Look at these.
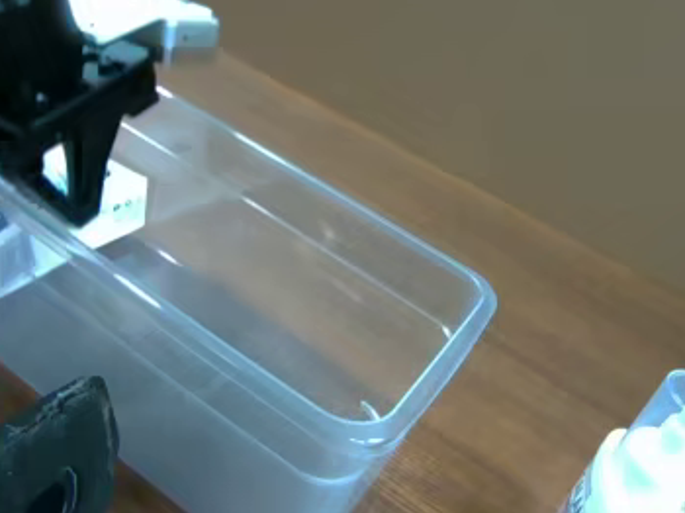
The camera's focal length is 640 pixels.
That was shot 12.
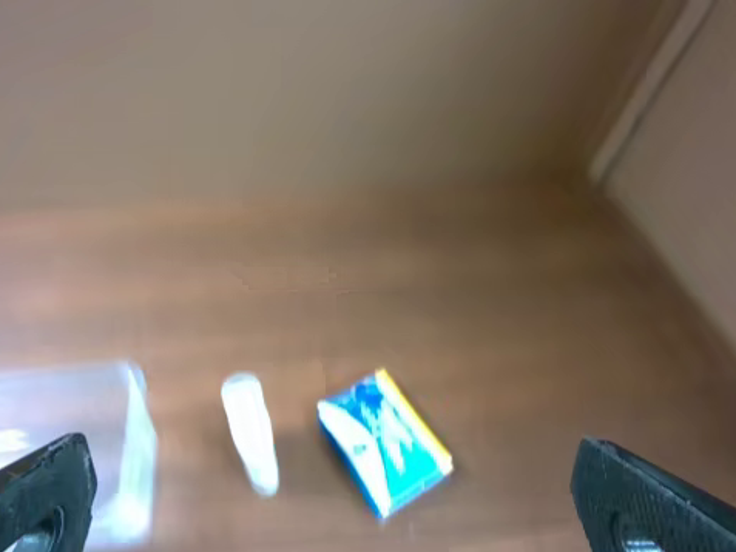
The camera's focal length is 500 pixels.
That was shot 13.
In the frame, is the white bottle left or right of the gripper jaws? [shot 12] Right
